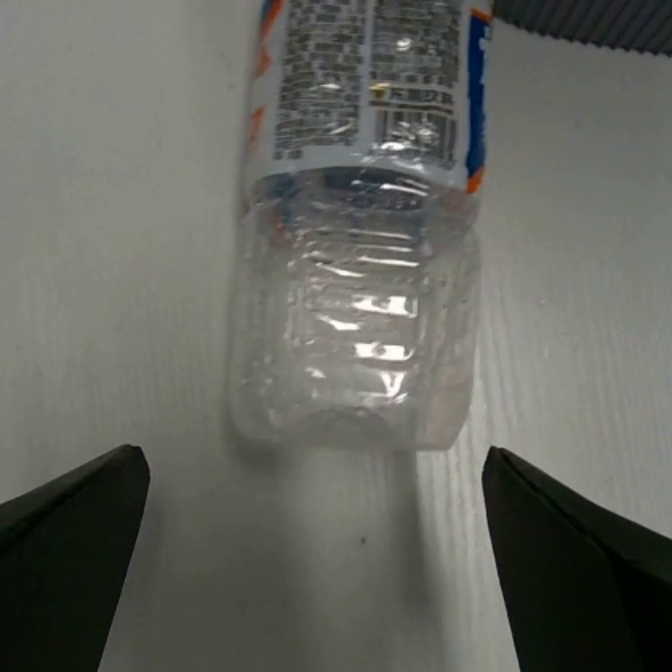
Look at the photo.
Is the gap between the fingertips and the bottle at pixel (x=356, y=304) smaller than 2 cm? No.
